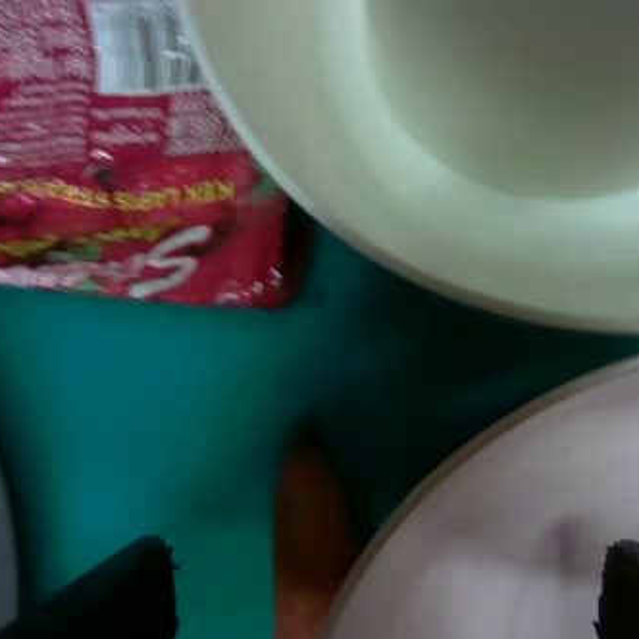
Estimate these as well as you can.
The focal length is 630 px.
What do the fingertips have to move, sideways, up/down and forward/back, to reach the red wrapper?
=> Left 2.9 inches, then up 2.2 inches, then forward 2.1 inches
